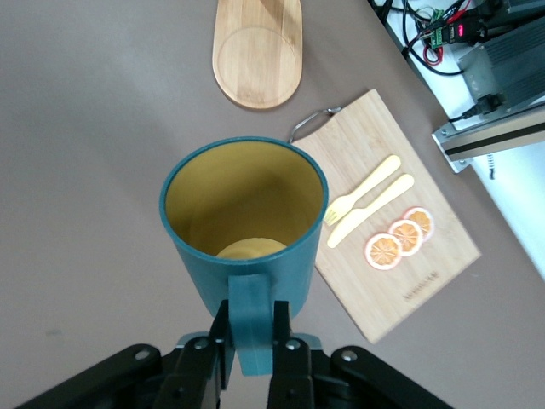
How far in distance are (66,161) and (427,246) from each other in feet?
1.845

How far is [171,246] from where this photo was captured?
485 mm

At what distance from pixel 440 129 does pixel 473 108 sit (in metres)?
0.066

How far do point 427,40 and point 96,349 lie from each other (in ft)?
2.352

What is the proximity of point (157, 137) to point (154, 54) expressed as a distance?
124mm

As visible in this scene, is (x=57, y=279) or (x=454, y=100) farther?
(x=454, y=100)

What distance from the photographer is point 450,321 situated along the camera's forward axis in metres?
0.555

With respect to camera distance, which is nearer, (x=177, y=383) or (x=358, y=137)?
(x=177, y=383)

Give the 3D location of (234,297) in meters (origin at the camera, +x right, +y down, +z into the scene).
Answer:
(-0.017, 0.037, 0.135)

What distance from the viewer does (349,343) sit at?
1.723 feet

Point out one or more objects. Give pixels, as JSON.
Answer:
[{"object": "cup", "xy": [248, 256]}]

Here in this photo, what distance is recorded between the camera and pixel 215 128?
0.499 meters

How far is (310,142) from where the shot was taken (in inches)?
19.91

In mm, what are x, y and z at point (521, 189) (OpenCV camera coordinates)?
(443, -33, 588)

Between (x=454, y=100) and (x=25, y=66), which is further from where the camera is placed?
(x=454, y=100)

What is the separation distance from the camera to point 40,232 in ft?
1.495

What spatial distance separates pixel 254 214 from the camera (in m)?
0.219

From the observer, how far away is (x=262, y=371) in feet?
0.500
